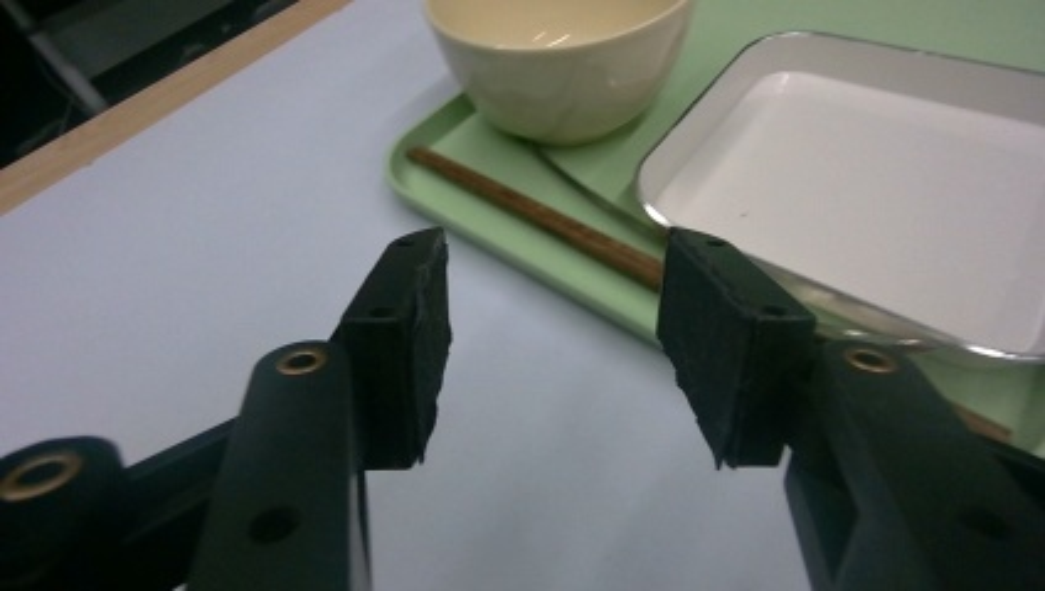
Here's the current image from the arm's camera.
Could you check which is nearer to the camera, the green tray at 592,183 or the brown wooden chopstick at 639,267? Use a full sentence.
In the comparison between the green tray at 592,183 and the brown wooden chopstick at 639,267, the closer to the camera is the brown wooden chopstick.
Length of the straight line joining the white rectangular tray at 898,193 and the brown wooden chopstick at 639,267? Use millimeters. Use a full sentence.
In the real scene, the white rectangular tray at 898,193 and the brown wooden chopstick at 639,267 are separated by 117 millimetres, point to point.
